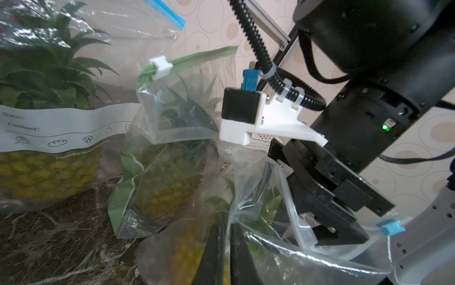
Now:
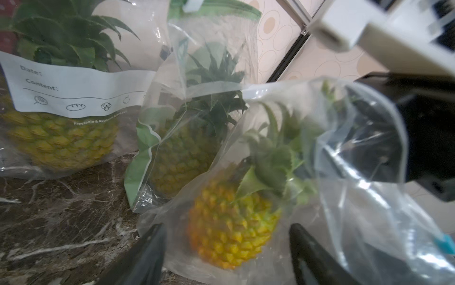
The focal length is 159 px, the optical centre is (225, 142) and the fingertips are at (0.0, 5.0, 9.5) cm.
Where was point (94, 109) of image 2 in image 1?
[76, 143]
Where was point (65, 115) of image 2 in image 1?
[46, 151]
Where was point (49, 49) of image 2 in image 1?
[31, 93]
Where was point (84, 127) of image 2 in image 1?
[66, 160]
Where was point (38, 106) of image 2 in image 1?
[20, 145]
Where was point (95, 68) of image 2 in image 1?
[76, 106]
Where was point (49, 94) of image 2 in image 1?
[31, 134]
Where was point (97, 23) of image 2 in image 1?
[77, 70]
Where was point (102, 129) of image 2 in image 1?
[85, 159]
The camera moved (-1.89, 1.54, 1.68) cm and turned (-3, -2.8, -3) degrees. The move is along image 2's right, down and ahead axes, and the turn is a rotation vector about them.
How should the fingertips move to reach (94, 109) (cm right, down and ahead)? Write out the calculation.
Match in image 1: (76, 143)
Lens distortion: small, but non-square pixels can throw off triangulation
Estimated depth ≈ 17.8 cm
Right of the camera ≈ -14.7 cm
Down from the camera ≈ -3.4 cm
Offset = (right, down, depth) - fingertips = (-14.7, -3.4, 17.8) - (0.0, 5.0, 9.5) = (-14.7, -8.4, 8.3) cm
Would the fingertips close on that exact spot? no
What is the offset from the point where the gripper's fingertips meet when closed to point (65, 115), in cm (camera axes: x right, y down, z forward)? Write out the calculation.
Match in image 1: (46, 151)
Lens distortion: small, but non-square pixels can throw off triangulation
Estimated depth ≈ 16.5 cm
Right of the camera ≈ -16.7 cm
Down from the camera ≈ -2.6 cm
Offset = (right, down, depth) - fingertips = (-16.7, -2.6, 16.5) - (0.0, 5.0, 9.5) = (-16.7, -7.6, 7.0) cm
Would the fingertips close on that exact spot? no
